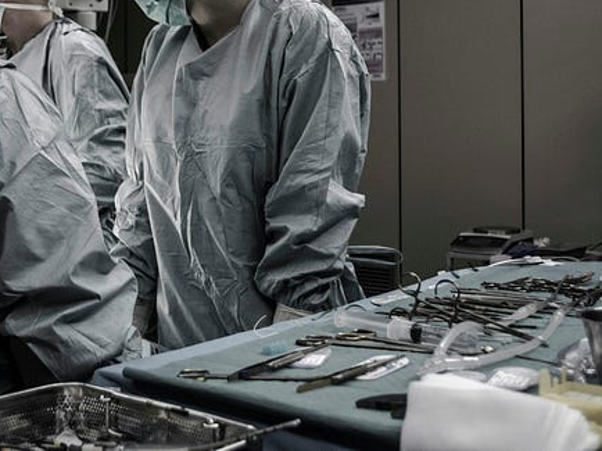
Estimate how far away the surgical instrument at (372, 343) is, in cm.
132.9
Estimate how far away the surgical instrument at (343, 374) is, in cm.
113.5
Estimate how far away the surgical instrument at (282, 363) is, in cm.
118.8
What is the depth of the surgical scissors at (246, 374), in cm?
115.7
